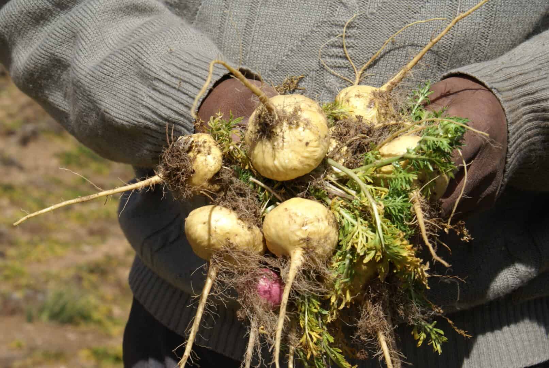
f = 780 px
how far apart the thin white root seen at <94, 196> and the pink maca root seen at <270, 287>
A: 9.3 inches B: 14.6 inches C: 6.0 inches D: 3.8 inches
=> C
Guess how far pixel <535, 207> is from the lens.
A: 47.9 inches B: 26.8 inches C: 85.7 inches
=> B
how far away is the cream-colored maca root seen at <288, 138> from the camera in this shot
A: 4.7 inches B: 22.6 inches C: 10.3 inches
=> B
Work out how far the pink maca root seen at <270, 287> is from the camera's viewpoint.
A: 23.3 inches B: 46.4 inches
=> A
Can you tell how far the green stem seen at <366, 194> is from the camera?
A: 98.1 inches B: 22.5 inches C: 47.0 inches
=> B
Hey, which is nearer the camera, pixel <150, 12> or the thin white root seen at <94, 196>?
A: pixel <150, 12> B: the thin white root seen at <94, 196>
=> B
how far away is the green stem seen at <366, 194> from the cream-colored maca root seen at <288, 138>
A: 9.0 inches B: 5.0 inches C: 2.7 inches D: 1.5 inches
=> C
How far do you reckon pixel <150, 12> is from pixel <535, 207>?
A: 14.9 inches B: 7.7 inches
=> A
